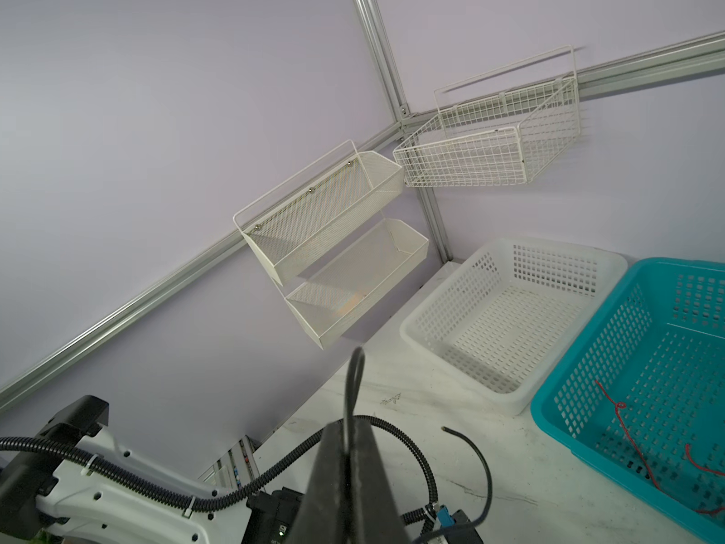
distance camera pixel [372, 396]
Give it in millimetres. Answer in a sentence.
From where the picture was taken, pixel [372, 396] is about 675 mm away.
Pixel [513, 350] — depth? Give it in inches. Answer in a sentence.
The depth of pixel [513, 350] is 24.4 in.
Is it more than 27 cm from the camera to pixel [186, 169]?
Yes.
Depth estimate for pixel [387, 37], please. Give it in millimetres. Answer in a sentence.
The distance from the camera to pixel [387, 37] is 685 mm.
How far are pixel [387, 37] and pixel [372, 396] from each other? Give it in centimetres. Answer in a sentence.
Between pixel [387, 37] and pixel [372, 396], the distance is 75.1 cm.
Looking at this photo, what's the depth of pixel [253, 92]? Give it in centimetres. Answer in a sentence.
Pixel [253, 92] appears at a camera distance of 58.2 cm.
